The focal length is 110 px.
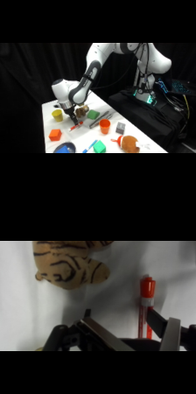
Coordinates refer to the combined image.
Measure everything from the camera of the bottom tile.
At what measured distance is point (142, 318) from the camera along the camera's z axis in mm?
169

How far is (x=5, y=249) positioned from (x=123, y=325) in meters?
0.20

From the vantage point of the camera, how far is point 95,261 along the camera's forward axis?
13.7 cm

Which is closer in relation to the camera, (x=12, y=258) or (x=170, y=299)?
(x=12, y=258)

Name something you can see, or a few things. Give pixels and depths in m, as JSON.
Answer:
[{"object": "toy tiger", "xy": [70, 264], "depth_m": 0.079}, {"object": "red pen", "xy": [145, 305], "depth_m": 0.159}]

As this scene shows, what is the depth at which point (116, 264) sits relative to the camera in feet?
0.50

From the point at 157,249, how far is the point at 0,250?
0.702 feet

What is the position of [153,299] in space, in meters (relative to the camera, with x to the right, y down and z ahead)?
(0.082, 0.004, 0.158)

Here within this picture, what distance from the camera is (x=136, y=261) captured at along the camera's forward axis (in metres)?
0.15

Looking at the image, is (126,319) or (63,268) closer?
(63,268)

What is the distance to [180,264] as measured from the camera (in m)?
0.16

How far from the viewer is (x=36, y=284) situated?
0.499 ft

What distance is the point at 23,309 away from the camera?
15.9 centimetres

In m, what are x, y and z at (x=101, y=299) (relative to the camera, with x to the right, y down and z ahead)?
(0.004, 0.003, 0.162)

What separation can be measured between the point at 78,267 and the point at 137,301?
11.8cm

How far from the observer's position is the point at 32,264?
0.479 ft

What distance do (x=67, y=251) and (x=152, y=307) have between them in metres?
0.14
